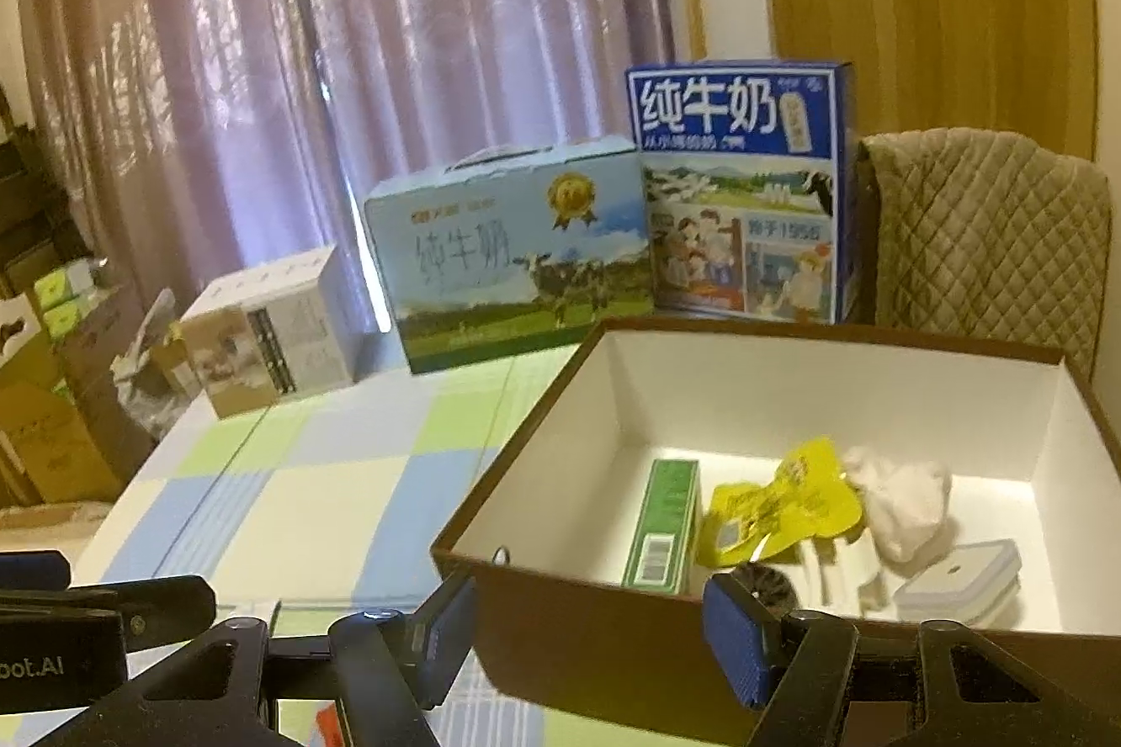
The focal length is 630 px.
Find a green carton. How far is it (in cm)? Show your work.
Pixel: (665, 523)
Endpoints: (639, 518), (696, 531)
Span in the image = sqrt((696 - 639)**2 + (531 - 518)**2) = 58 px
Real span ~ 3.4 cm
Depth = focal length * real span / span in the image = 630 * 3.4 / 58 = 36.9 cm
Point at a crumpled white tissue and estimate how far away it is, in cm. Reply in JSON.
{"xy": [905, 498], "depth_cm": 33.4}
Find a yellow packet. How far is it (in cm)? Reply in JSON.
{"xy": [778, 506], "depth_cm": 39.8}
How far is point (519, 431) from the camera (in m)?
0.36
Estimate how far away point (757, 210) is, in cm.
59.7
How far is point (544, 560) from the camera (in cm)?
39.1
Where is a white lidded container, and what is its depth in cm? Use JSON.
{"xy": [964, 578], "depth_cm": 29.7}
